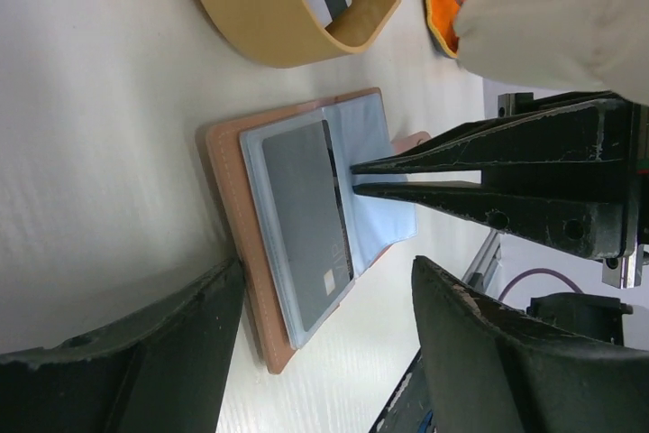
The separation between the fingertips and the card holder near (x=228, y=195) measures 2 inches.
